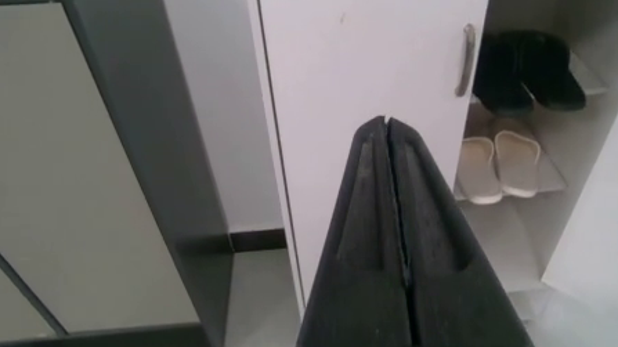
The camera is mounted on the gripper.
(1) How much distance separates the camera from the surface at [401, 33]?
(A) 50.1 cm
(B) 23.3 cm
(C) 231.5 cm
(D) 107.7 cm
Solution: A
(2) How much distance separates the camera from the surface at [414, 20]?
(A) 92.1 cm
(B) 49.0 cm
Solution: B
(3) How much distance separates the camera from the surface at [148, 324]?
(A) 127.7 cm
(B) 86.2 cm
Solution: B
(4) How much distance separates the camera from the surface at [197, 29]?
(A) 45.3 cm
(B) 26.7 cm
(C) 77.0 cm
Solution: C
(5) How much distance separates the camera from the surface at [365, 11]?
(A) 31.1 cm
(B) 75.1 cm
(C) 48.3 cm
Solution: C
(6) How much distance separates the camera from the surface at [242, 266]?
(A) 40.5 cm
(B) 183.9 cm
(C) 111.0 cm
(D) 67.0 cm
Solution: C
